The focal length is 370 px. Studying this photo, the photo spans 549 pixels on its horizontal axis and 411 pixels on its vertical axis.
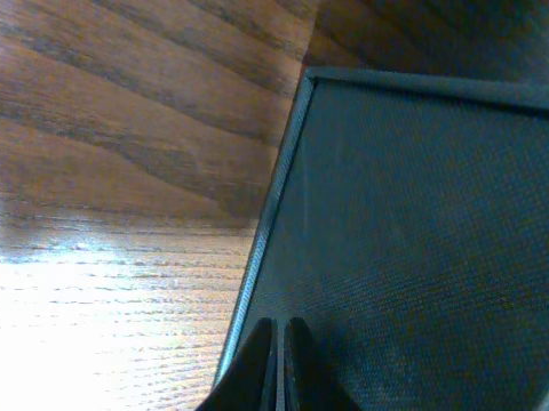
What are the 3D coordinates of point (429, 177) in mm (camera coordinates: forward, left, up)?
(68, -29, 5)

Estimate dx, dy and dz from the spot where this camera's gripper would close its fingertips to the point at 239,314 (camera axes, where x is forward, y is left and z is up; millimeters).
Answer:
(29, 12, -3)

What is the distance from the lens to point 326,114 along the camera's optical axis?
0.309 feet

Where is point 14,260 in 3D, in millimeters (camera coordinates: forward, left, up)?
(87, 61, -13)

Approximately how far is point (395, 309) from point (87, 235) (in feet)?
0.244

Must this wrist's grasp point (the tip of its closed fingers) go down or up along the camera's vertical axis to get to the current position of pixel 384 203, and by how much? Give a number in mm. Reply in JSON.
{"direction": "up", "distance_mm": 34}

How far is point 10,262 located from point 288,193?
0.070 m

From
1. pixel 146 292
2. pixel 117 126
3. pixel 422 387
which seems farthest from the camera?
pixel 146 292

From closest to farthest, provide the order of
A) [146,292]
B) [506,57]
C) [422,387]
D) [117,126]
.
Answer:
[422,387]
[117,126]
[146,292]
[506,57]

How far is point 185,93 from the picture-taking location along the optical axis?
0.091m

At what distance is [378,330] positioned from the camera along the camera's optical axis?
0.247 feet

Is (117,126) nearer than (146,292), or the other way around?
(117,126)

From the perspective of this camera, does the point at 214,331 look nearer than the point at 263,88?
No

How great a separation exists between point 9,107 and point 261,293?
3.11 inches

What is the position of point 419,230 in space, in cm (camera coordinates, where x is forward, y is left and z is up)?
(6.9, -2.7, -0.5)

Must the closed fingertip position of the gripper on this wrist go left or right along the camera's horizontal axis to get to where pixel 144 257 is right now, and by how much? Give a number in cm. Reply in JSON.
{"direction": "left", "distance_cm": 3.6}

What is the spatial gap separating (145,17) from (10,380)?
9.8cm

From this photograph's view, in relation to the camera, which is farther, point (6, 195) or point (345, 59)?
point (345, 59)

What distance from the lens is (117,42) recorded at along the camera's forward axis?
0.081 metres

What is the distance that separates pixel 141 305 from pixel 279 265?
0.042m

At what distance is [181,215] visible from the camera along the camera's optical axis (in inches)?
4.05

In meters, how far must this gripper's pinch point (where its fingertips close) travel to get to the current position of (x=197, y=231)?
0.036

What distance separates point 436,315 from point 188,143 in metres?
0.070

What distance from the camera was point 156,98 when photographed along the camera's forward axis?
0.291ft

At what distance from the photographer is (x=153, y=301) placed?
0.358 ft

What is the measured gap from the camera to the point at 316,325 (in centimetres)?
9.1

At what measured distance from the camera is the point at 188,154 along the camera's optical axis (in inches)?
3.84
